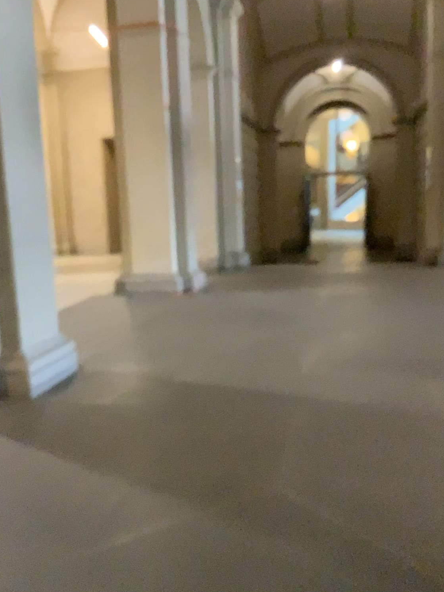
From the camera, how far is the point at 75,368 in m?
4.44

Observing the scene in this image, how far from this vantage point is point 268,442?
3.05m

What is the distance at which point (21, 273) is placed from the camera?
4.00 metres

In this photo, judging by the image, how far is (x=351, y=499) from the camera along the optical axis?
8.09 ft

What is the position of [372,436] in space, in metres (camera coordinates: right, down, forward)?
(0.72, 0.67, 3.10)

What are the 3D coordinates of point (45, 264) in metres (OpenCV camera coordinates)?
(-1.15, -0.21, 4.17)

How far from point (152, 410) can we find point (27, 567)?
5.12ft

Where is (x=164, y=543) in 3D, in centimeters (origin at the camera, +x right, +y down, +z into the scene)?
(-20, 84, 218)

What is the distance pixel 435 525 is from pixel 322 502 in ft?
1.34

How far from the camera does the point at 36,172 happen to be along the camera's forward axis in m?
4.11

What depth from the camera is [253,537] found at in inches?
86.6

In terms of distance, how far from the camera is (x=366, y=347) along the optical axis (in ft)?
15.7

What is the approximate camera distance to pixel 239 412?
137 inches

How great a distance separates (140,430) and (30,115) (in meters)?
2.13

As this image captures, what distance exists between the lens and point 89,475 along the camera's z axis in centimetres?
276
